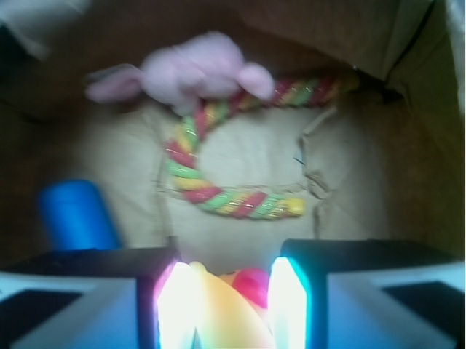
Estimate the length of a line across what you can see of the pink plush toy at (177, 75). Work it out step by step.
Physical span: about 4.2 cm
Edges: (172, 46), (185, 115)
Apparent span = sqrt((185 - 172)^2 + (115 - 46)^2) = 70 px
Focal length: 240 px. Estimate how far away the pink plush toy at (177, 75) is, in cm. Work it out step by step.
Distance from the camera = focal length * physical span / apparent span = 240 * 4.2 / 70 = 14.4 cm
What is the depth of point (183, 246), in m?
0.165
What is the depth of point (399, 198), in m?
0.157
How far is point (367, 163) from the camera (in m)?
0.170
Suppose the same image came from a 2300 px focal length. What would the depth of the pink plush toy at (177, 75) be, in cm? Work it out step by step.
Distance from the camera = focal length * physical span / apparent span = 2300 * 4.2 / 70 = 138.0 cm
